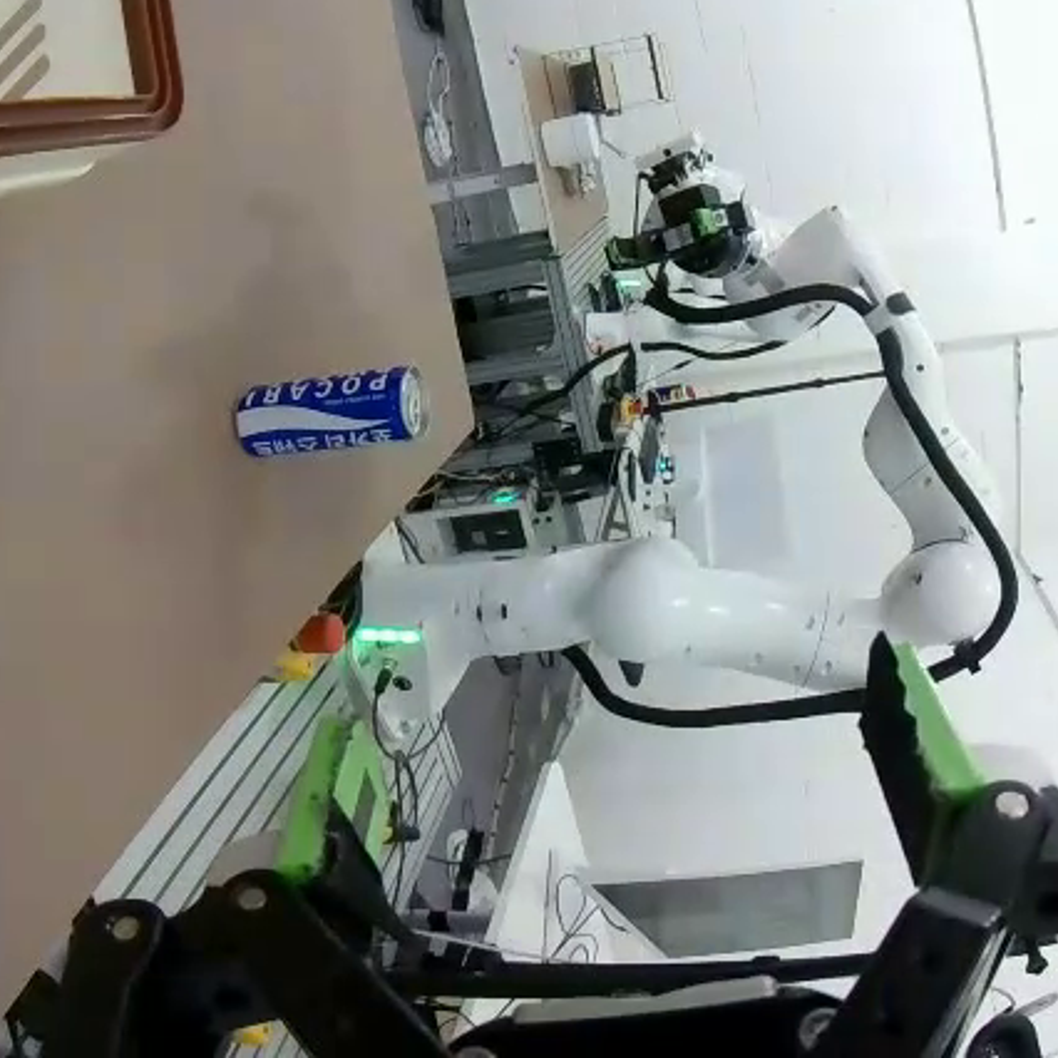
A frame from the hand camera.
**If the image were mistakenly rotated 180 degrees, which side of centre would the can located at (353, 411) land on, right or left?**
right

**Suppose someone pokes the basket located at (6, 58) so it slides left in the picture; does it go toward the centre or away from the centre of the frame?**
away from the centre

